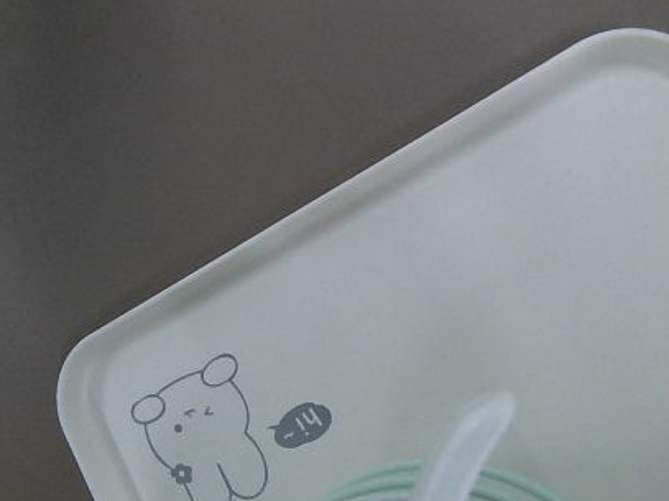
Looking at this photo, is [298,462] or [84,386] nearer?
[298,462]

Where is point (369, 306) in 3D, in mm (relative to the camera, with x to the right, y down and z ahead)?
(14, 23, 317)

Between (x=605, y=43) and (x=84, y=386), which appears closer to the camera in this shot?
(x=605, y=43)

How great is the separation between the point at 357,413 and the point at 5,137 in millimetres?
220

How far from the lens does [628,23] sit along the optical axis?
0.289m

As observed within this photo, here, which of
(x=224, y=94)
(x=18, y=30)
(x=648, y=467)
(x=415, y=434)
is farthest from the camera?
(x=18, y=30)

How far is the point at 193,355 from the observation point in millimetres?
341

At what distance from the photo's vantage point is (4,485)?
1.223ft

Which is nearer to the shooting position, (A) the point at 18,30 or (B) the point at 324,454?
(B) the point at 324,454

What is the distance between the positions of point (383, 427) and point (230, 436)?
0.070m

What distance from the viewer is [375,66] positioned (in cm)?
31.9

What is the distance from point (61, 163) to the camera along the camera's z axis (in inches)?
14.37

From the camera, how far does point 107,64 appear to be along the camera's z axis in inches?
14.10

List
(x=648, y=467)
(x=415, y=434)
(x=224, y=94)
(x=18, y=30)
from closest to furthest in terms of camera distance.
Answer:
(x=648, y=467), (x=415, y=434), (x=224, y=94), (x=18, y=30)

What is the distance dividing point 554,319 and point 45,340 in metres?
0.238

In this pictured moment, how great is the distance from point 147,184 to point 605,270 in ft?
0.663

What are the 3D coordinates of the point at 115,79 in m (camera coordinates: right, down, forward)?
(-0.102, -0.080, 0.357)

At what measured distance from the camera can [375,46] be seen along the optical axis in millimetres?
319

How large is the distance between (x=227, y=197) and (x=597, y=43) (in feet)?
0.533

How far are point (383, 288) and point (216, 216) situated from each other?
8.3cm

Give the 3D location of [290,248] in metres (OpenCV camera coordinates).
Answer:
(-0.019, -0.001, 0.327)

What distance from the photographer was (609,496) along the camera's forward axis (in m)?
0.286

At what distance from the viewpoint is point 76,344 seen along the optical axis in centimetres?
36.2
